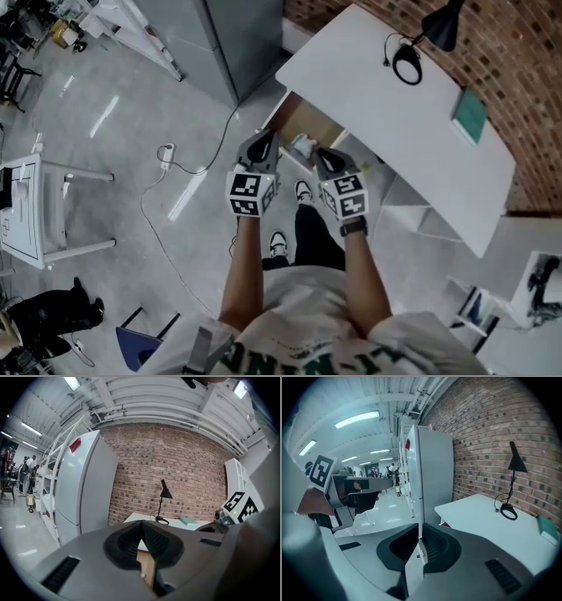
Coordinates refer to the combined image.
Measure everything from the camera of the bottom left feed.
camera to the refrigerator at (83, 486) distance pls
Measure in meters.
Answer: 0.435 m.
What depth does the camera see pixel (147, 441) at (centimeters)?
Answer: 100.6 cm.
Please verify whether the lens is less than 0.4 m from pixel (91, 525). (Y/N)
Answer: N.
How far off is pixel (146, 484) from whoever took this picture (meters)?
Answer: 0.936 m.
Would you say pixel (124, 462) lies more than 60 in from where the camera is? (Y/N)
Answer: N.
